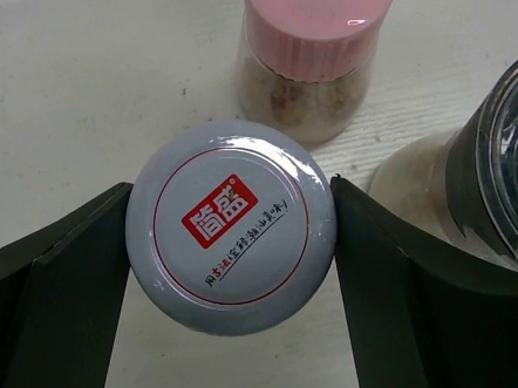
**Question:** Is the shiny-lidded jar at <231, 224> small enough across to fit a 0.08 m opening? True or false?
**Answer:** true

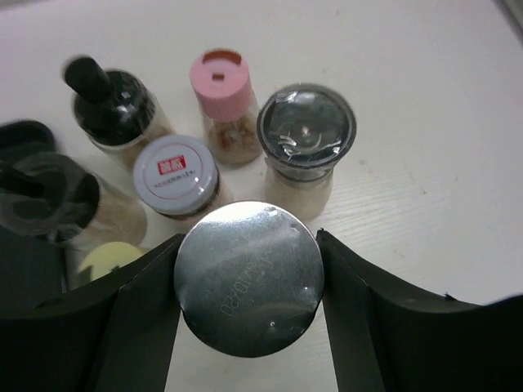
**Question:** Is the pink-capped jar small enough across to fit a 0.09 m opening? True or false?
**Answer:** true

